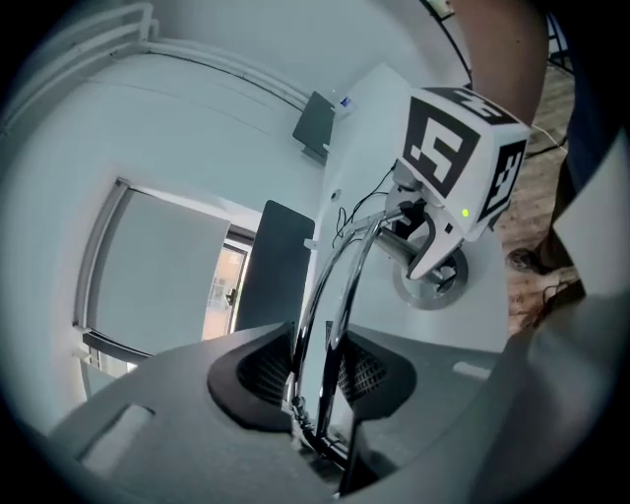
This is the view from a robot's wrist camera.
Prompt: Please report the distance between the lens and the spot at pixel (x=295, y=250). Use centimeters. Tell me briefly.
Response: Looks like 58 cm.

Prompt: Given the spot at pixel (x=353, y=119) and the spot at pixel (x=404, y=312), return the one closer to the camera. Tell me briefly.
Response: the spot at pixel (x=404, y=312)

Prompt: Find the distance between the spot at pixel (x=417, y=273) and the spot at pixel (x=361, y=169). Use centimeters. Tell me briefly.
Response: Looks like 53 cm.

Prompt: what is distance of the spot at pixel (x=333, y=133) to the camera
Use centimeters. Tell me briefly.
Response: Looks like 89 cm.

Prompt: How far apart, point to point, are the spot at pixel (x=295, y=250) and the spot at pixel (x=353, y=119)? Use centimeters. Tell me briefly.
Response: Somewhere around 88 cm.

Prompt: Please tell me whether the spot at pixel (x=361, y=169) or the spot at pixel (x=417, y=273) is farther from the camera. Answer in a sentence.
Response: The spot at pixel (x=361, y=169) is the farther one.

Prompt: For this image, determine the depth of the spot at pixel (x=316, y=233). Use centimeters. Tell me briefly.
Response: 68 cm from the camera.

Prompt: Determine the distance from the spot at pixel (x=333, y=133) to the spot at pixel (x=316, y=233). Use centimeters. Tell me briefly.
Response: Roughly 80 cm in a straight line.

